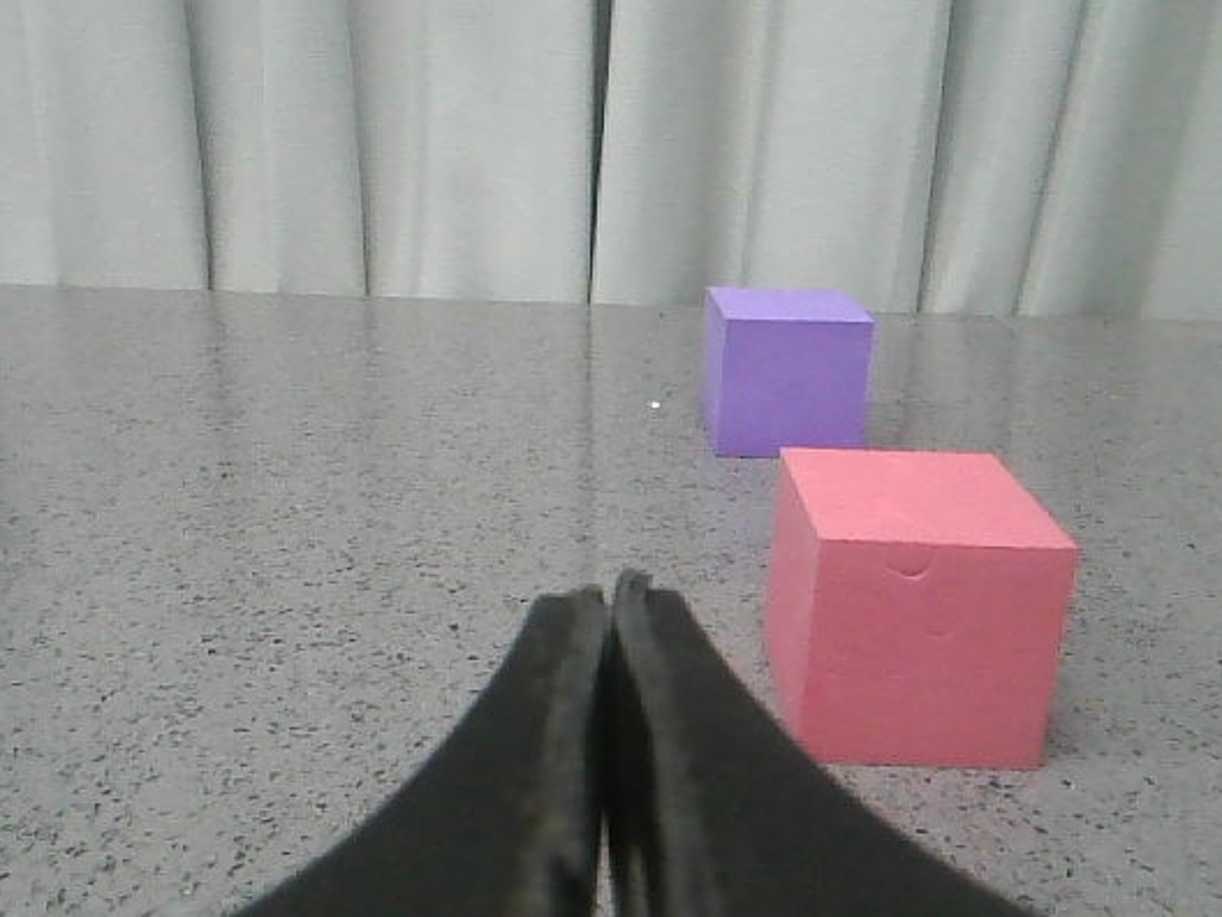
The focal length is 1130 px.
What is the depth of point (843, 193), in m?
0.706
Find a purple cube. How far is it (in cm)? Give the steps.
Pixel: (785, 373)
Edge pixels: (704, 371), (869, 371)
Size in the image = 869 - 704 = 165 px
Real size ≈ 6.8 cm
Depth = focal length · real size / size in the image = 1130 · 6.8 / 165 = 46.6 cm
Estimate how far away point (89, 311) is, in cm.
66.8
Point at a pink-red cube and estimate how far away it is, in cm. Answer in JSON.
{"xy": [919, 570], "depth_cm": 26.1}
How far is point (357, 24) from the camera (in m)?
0.681
